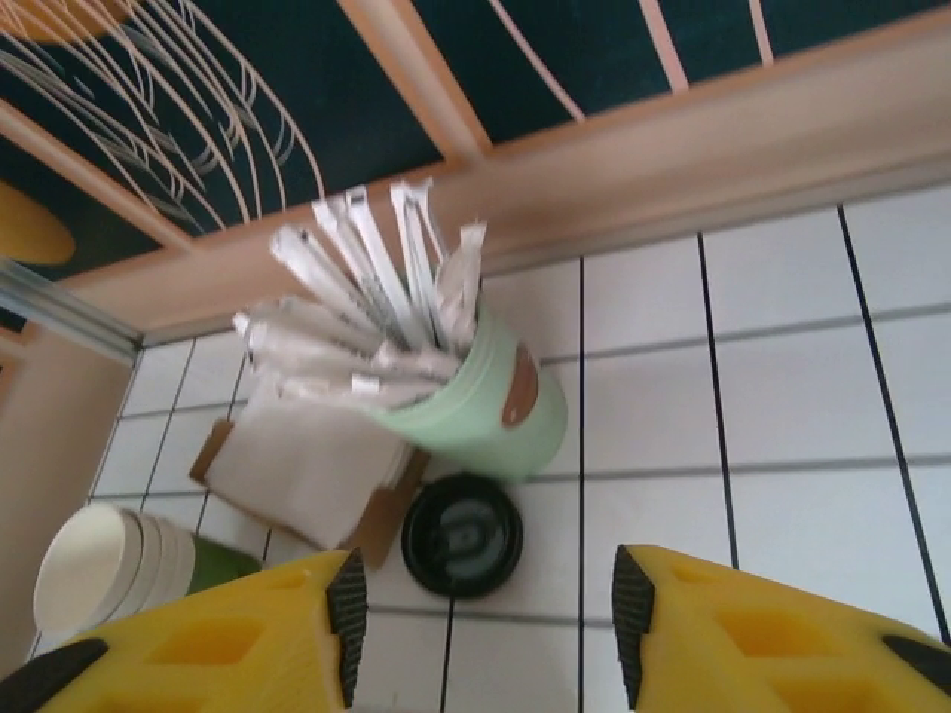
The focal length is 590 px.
### Tell me the x, y and z of the loose black lid as seen from the camera, in meters, with x right, y down, z forward.
(-0.010, 0.130, 0.440)

